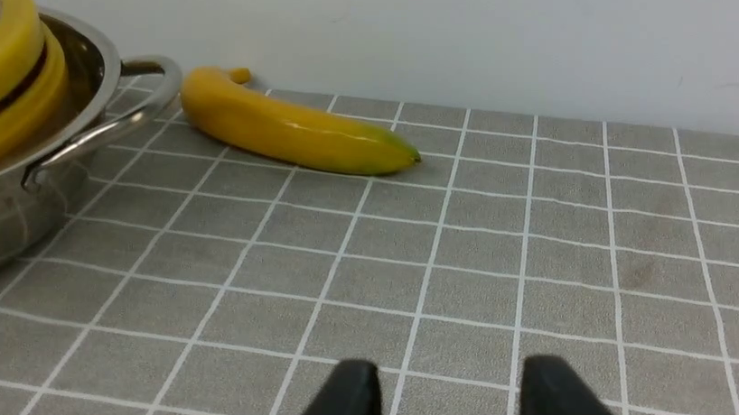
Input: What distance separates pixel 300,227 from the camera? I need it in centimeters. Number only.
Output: 44.0
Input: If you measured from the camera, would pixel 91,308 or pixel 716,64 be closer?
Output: pixel 91,308
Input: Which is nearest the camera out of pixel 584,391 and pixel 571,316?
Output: pixel 584,391
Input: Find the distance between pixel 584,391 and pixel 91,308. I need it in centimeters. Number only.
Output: 33.0
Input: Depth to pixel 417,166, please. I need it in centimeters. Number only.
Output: 49.4
